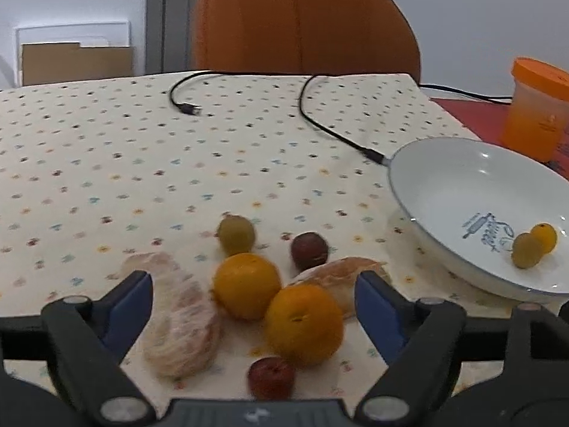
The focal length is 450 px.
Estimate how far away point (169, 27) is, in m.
1.619
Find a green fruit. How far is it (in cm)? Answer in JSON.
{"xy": [235, 231], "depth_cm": 27.7}
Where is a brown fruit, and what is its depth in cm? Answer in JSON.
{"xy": [268, 375], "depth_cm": 18.9}
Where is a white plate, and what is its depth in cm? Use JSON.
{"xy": [468, 196], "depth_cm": 35.8}
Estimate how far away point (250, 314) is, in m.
0.230
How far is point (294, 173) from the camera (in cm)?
37.7
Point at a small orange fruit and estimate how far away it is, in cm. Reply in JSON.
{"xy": [302, 321], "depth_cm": 20.3}
